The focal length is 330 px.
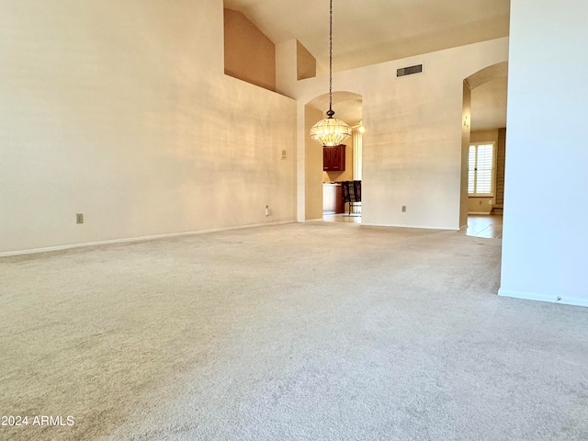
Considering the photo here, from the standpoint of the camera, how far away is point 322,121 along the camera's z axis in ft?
19.4

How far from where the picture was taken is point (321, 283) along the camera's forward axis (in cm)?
222

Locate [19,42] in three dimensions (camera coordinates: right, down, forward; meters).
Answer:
(-2.79, -1.81, 3.39)

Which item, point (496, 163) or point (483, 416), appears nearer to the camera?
point (483, 416)

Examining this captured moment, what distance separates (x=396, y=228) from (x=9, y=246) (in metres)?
5.32

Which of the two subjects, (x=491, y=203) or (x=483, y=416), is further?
(x=491, y=203)

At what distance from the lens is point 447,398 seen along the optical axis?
0.97 meters

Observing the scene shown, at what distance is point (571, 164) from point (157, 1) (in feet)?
16.9

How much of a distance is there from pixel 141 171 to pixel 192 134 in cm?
104

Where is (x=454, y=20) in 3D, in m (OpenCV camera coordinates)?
(2.77, -3.45, 5.78)

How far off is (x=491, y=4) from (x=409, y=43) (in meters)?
1.54

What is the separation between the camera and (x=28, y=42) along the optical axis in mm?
3447

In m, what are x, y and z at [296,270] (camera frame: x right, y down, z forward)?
(0.02, 0.39, 2.61)

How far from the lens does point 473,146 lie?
10773 mm

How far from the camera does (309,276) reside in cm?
242

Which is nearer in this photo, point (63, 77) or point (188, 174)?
point (63, 77)

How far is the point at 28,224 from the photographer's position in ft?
11.5

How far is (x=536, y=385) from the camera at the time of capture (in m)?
1.04

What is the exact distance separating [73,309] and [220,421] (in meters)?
1.30

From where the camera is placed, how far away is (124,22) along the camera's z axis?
421cm

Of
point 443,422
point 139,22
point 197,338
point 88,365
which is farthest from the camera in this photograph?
point 139,22

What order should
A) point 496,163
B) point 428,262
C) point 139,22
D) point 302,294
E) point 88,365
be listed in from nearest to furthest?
point 88,365, point 302,294, point 428,262, point 139,22, point 496,163

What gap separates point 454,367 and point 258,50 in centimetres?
724
